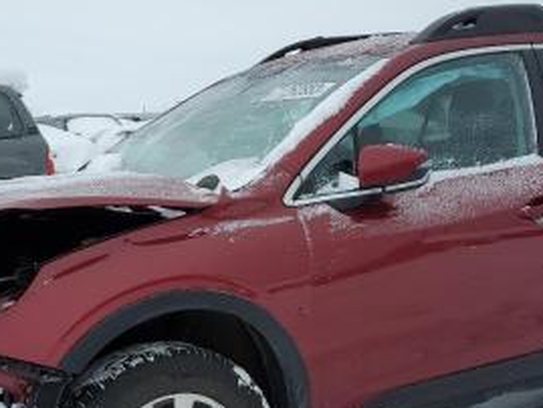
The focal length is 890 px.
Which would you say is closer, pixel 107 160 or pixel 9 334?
pixel 9 334

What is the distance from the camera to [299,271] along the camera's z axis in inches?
115

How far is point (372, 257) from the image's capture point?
303cm

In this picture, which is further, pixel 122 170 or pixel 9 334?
pixel 122 170

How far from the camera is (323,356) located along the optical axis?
297 centimetres

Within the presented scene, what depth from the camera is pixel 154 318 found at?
2.75 metres

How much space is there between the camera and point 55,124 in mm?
20021

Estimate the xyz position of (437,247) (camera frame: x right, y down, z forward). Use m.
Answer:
(0.58, 0.15, 3.14)

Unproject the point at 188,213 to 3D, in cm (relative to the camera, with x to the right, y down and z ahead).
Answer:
(-26, 3, 286)

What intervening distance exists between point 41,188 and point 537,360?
198cm

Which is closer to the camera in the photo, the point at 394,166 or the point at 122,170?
the point at 394,166

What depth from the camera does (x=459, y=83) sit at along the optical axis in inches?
137

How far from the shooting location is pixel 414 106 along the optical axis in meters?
3.35

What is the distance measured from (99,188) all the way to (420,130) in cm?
125

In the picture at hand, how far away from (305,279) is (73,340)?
2.56 ft

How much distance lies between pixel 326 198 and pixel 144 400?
2.98 ft

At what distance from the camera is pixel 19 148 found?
8978 millimetres

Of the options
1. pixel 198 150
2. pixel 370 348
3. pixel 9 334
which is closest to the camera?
pixel 9 334

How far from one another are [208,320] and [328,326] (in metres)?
0.40

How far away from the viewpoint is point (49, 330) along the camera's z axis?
2.57 meters

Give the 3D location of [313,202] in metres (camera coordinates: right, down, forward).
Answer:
(0.14, 0.00, 3.01)

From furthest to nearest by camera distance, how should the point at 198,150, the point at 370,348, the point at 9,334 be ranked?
the point at 198,150 → the point at 370,348 → the point at 9,334

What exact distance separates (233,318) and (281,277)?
8.5 inches
